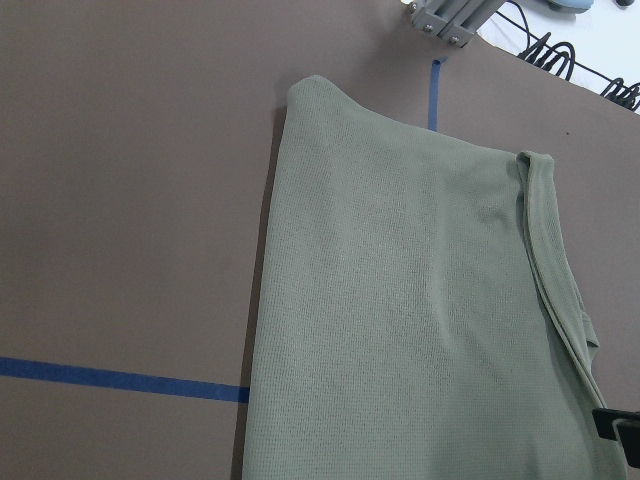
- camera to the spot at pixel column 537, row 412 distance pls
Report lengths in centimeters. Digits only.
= 39.8
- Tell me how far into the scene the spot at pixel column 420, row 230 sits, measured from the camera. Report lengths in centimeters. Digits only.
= 41.0
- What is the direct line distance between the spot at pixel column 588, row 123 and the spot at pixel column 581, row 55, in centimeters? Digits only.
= 30.2
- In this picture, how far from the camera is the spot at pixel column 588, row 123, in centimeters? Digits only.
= 55.9
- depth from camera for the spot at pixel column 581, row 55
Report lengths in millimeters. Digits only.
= 779
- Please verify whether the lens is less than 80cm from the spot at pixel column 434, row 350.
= yes
